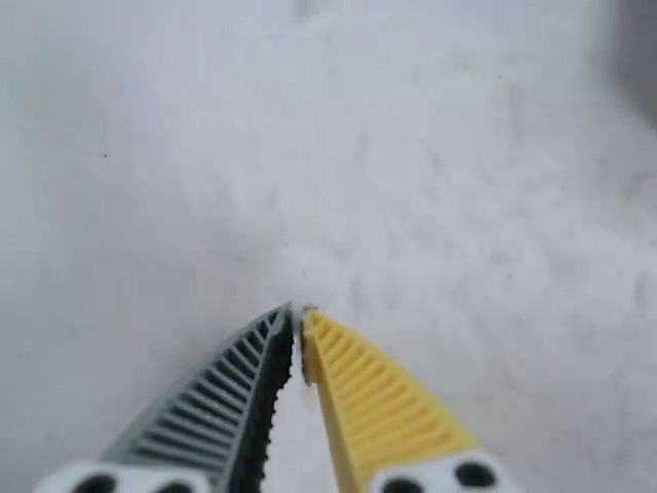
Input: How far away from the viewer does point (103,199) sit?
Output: The camera is 17.2 cm from point (103,199).
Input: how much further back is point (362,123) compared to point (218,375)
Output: 7.5 cm.
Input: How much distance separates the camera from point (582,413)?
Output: I'd say 15.4 cm.
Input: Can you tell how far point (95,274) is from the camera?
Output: I'd say 16.6 cm.
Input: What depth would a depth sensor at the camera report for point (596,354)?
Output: It's roughly 15.7 cm from the lens.
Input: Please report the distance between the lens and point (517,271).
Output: It's roughly 16.4 cm from the lens.
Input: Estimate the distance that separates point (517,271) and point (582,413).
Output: Somewhere around 5.0 cm.
